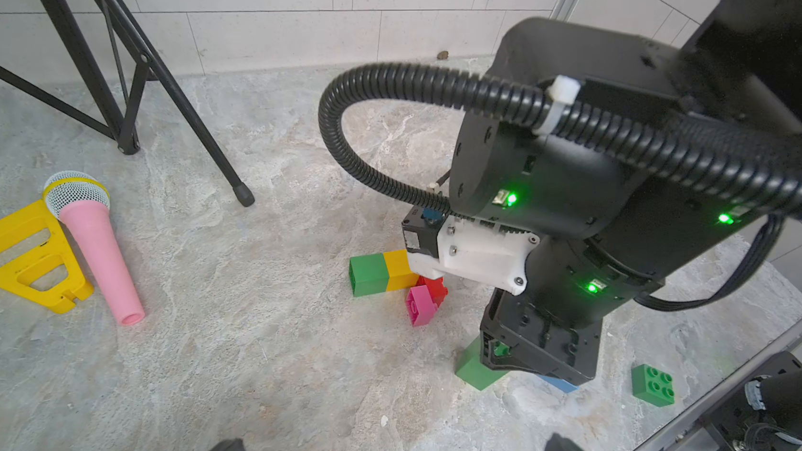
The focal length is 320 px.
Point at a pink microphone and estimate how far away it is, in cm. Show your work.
Position in the image: (76, 197)
Opposite edges: (60, 172), (141, 305)
Size in pixels = √((141 − 60)² + (305 − 172)²) = 156 px
True size ≈ 15.7 cm
Depth = focal length × true size ÷ size in pixels = 320 × 15.7 ÷ 156 = 32.2 cm
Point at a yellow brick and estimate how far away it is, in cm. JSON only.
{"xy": [404, 279], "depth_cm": 35.8}
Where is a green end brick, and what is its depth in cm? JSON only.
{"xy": [652, 382], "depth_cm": 34.0}
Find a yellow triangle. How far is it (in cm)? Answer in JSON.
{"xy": [35, 265], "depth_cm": 30.7}
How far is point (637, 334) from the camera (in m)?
0.40
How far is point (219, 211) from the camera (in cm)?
38.8
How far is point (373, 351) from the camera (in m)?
0.33
